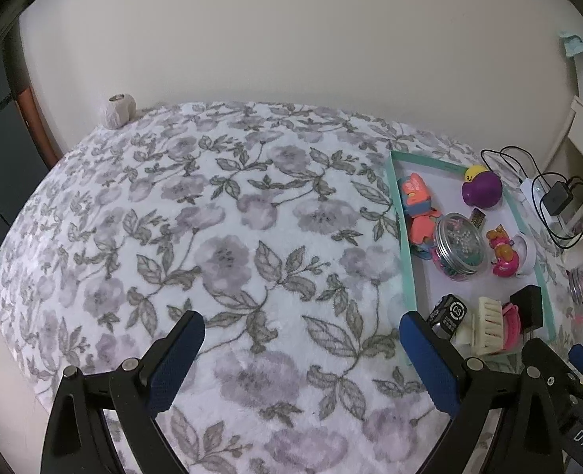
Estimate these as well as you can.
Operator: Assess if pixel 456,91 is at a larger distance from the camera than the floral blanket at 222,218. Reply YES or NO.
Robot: YES.
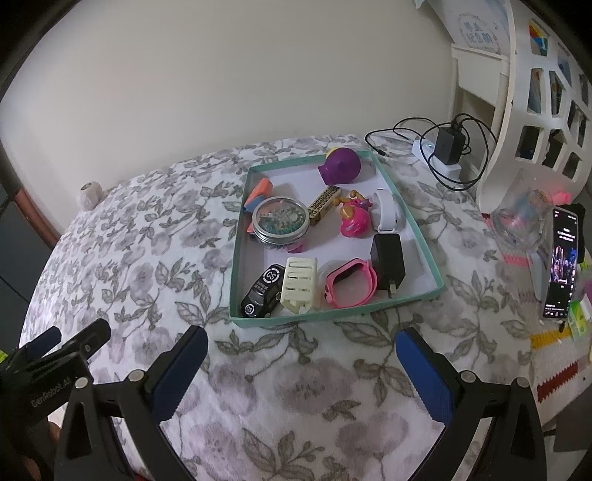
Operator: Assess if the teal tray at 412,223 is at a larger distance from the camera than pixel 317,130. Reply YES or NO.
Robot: NO.
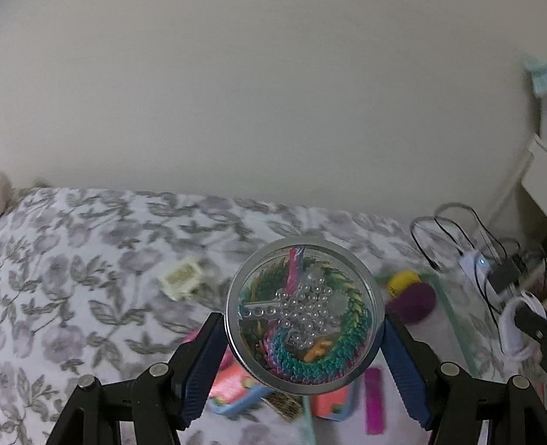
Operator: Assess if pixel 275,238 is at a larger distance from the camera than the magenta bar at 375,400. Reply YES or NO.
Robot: YES.
